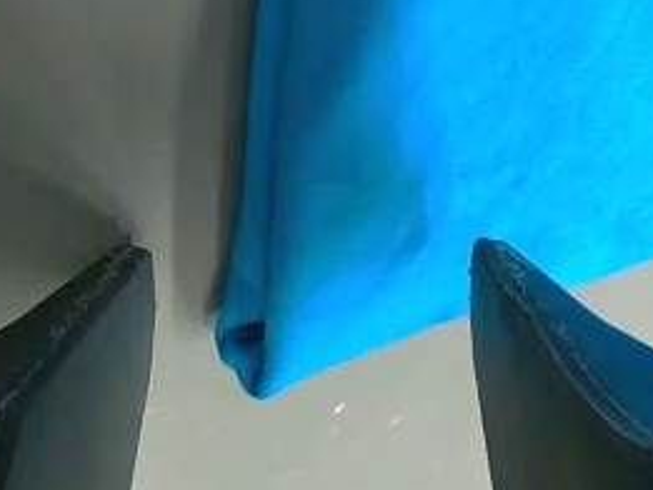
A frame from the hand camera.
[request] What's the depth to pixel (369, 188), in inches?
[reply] 6 in
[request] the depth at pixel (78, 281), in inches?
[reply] 5 in
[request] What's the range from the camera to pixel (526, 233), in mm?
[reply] 178 mm
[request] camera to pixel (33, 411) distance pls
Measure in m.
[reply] 0.09 m
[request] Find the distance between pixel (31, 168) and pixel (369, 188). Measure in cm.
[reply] 5 cm
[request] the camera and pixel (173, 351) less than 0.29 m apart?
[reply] Yes
